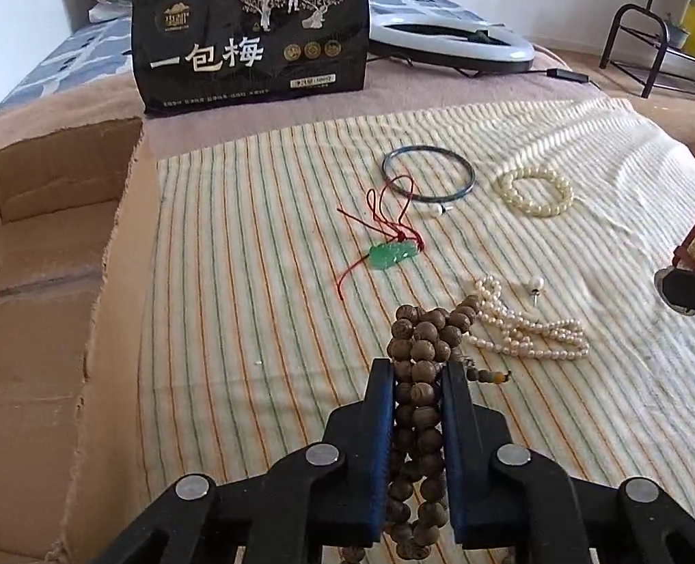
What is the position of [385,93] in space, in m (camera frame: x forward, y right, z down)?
(0.409, 0.035, -0.197)

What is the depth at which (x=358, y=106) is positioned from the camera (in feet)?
1.265

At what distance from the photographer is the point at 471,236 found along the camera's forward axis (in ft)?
0.840

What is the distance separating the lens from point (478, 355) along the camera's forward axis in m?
0.202

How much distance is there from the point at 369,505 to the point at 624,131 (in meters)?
0.482

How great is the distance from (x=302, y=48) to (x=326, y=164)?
153 mm

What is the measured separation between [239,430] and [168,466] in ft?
0.125

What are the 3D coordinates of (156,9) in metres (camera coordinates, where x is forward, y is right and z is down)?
(0.311, -0.193, -0.251)

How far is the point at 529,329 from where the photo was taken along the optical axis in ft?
0.676

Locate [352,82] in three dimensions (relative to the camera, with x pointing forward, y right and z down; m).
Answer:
(0.403, 0.000, -0.205)

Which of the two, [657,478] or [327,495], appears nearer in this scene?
[327,495]

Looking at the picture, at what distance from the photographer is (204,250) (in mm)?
247

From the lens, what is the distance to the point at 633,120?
0.401 metres

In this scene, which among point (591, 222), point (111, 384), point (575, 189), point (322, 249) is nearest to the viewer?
point (111, 384)

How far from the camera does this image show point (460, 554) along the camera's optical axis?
13.9 centimetres

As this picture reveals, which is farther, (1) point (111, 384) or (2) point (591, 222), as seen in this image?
(2) point (591, 222)

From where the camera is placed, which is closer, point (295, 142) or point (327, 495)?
point (327, 495)

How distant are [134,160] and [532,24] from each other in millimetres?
2041

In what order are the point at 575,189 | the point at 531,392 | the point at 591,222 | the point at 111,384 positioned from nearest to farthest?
1. the point at 111,384
2. the point at 531,392
3. the point at 591,222
4. the point at 575,189

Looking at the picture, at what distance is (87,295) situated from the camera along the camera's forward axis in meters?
0.217

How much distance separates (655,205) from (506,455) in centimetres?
33.7

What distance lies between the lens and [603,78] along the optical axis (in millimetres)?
1466

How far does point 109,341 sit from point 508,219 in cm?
24.6
